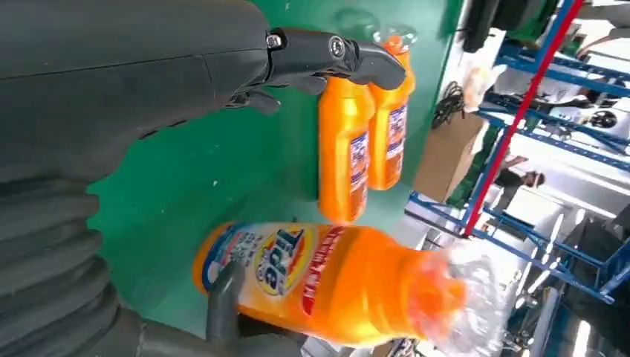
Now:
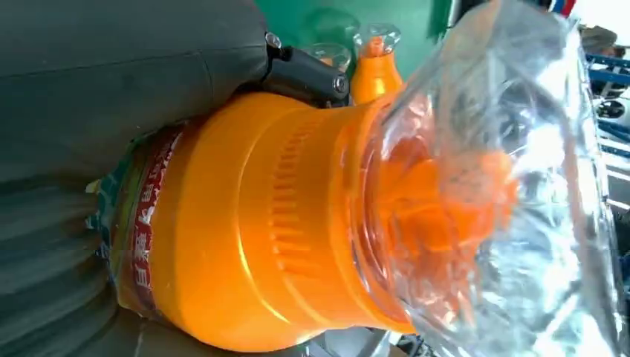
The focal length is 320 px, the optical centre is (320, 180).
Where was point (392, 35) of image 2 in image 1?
[410, 36]
